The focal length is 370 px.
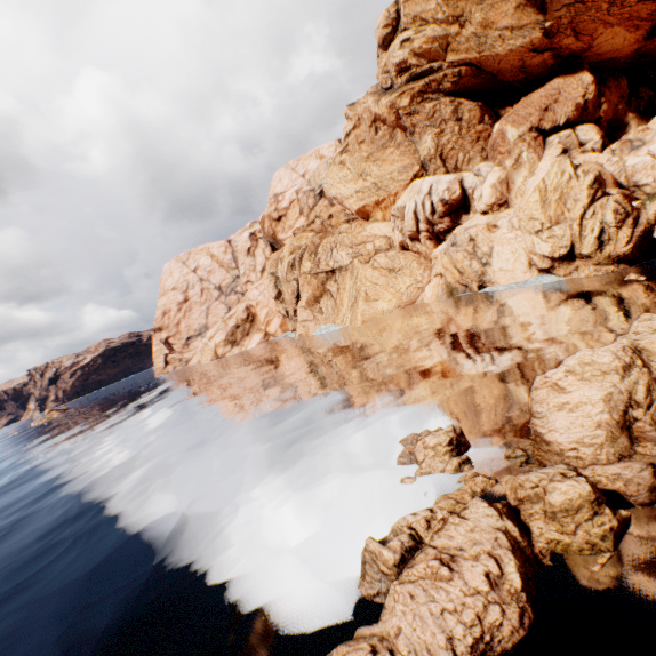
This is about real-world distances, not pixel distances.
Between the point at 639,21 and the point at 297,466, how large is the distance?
1661 inches

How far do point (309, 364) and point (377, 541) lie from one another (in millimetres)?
25789

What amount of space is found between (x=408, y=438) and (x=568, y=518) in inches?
256

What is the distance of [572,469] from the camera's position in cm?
818

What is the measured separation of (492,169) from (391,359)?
24748 millimetres

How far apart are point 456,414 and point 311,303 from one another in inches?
1662

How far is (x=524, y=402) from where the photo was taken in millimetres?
12833

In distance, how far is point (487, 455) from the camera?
35.4ft

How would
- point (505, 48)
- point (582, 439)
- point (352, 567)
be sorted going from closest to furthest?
point (582, 439) → point (352, 567) → point (505, 48)

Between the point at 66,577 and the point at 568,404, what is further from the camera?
the point at 66,577

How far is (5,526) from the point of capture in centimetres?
2248

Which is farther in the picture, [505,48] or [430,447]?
[505,48]

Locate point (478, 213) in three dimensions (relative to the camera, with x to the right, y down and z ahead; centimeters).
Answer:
(1687, -1280, 4064)

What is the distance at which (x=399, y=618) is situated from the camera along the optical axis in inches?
249

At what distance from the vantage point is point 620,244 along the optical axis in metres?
23.0

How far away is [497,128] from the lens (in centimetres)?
3589

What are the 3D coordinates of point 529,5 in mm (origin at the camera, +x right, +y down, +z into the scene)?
(17433, -27775, 31585)

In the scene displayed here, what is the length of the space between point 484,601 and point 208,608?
706 cm

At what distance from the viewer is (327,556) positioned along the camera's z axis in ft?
31.0

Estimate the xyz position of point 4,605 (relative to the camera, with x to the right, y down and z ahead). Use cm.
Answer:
(-1184, 1017, 1357)

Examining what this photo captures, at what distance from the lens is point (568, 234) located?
25328mm

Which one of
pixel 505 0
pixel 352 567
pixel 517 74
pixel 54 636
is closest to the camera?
pixel 352 567

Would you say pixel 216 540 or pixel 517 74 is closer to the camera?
pixel 216 540
